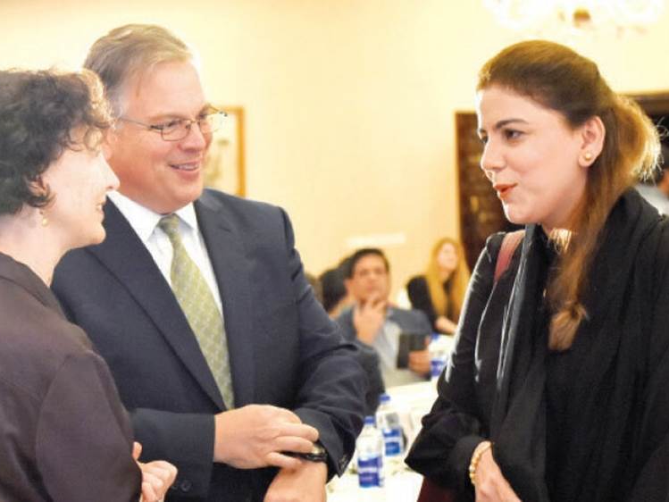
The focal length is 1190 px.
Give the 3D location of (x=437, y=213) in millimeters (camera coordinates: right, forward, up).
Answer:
(958, 11099, 346)

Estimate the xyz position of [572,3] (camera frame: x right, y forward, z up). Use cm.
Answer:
(173, 867, 180)

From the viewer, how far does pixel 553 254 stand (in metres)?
2.38

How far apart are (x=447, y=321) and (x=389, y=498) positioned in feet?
15.7

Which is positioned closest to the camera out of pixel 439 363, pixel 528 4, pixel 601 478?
pixel 601 478

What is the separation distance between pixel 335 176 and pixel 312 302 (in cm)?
828

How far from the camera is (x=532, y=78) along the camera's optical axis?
2.27 metres

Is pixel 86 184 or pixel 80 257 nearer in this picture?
pixel 86 184

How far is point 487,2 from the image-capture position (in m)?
8.73

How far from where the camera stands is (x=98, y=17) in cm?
1063

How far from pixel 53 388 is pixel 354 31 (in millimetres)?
9463

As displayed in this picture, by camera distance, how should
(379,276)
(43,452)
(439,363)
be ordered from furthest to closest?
(379,276) → (439,363) → (43,452)

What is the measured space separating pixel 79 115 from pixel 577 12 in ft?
24.2

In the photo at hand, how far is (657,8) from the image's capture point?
903 cm

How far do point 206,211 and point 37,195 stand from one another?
78 centimetres

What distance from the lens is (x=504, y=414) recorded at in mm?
2291

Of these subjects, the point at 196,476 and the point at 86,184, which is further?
the point at 196,476

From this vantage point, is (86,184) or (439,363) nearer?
(86,184)

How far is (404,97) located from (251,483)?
8.77m

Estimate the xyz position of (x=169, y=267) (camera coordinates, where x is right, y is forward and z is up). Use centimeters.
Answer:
(-35, 253, -4)

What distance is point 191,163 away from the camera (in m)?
2.49

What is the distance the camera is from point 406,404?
16.1ft

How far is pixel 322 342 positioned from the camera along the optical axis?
104 inches
